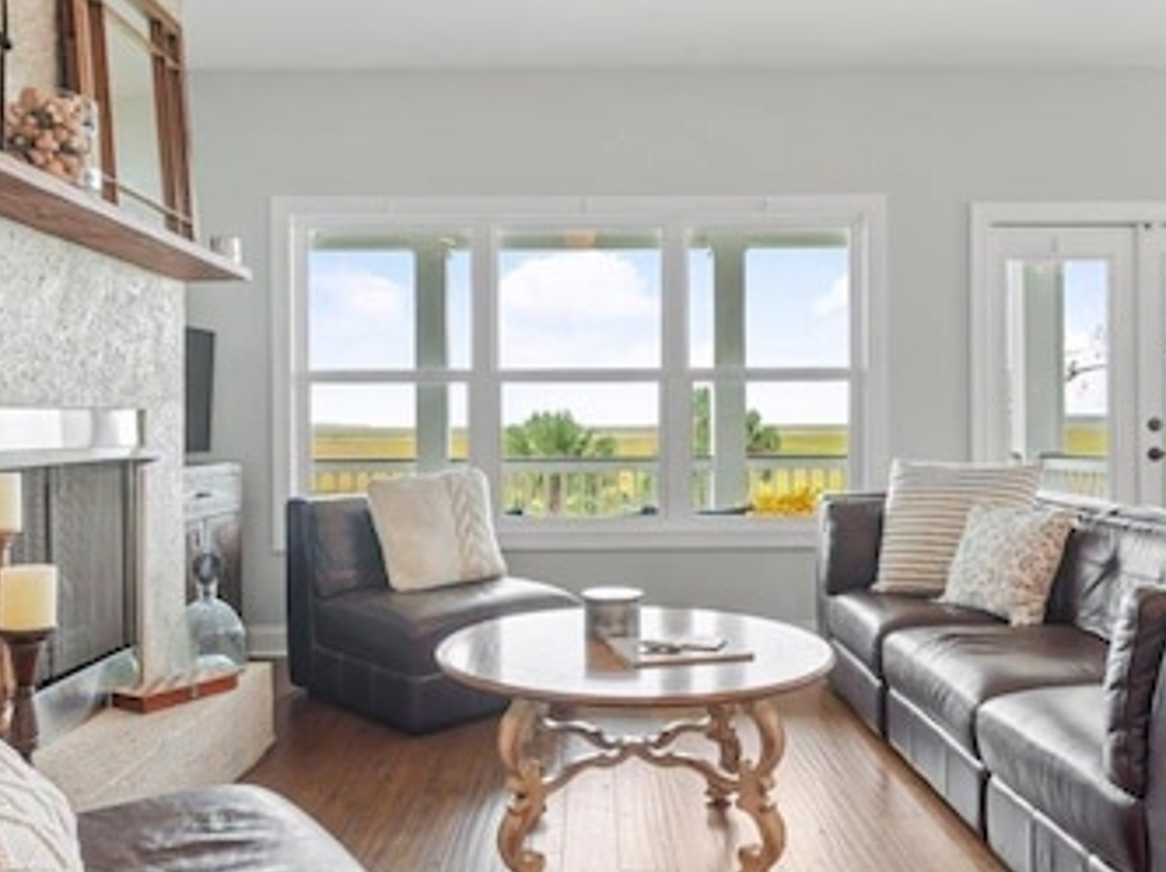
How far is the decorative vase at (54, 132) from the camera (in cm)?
260.4
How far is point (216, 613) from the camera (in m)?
3.576
